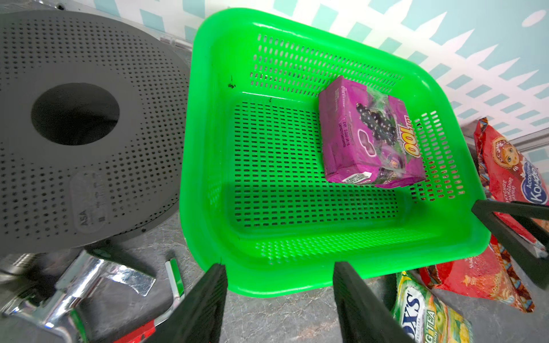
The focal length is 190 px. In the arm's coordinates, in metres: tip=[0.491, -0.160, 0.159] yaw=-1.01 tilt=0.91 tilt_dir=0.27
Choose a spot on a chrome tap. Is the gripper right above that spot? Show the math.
Chrome tap: at (52, 313)
Where the gripper would land: (250, 266)
Gap right in the picture ≈ -0.141 m
Gap up in the picture ≈ -0.031 m
Picture right, in the arm's axes = (cos(yaw), sin(yaw)) = (cos(-1.01), sin(-1.01)) = (0.532, -0.847)
Picture up, in the arm's axes = (-sin(yaw), cos(yaw)) = (0.847, 0.532)
Move = gap right × picture right + gap up × picture up = -0.141 × (0.532, -0.847) + (-0.031) × (0.847, 0.532) = (-0.101, 0.103) m
Target = tip + move = (0.491, -0.160) + (-0.101, 0.103) = (0.390, -0.057) m
Length of the move = √((-0.101)² + 0.103²) = 0.144 m
Lined up (within 0.02 m)? 0.144 ≥ 0.02, so no
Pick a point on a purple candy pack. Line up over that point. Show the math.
Purple candy pack: at (370, 150)
Where the gripper would land: (250, 266)
Gap right in the picture ≈ 0.164 m
Gap up in the picture ≈ 0.130 m
Picture right, in the arm's axes = (cos(yaw), sin(yaw)) = (cos(-1.01), sin(-1.01)) = (0.532, -0.847)
Picture up, in the arm's axes = (-sin(yaw), cos(yaw)) = (0.847, 0.532)
Move = gap right × picture right + gap up × picture up = 0.164 × (0.532, -0.847) + 0.130 × (0.847, 0.532) = (0.197, -0.070) m
Target = tip + move = (0.491, -0.160) + (0.197, -0.070) = (0.688, -0.230) m
Length of the move = √(0.197² + (-0.070)²) = 0.209 m
Already lined up (within 0.02 m)? 0.209 ≥ 0.02, so no
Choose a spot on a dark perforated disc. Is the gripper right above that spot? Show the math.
Dark perforated disc: at (94, 83)
Where the gripper would land: (250, 266)
Gap right in the picture ≈ -0.144 m
Gap up in the picture ≈ 0.140 m
Picture right, in the arm's axes = (cos(yaw), sin(yaw)) = (cos(-1.01), sin(-1.01)) = (0.532, -0.847)
Picture up, in the arm's axes = (-sin(yaw), cos(yaw)) = (0.847, 0.532)
Move = gap right × picture right + gap up × picture up = -0.144 × (0.532, -0.847) + 0.140 × (0.847, 0.532) = (0.042, 0.196) m
Target = tip + move = (0.491, -0.160) + (0.042, 0.196) = (0.533, 0.036) m
Length of the move = √(0.042² + 0.196²) = 0.200 m
Lined up (within 0.02 m)? 0.200 ≥ 0.02, so no
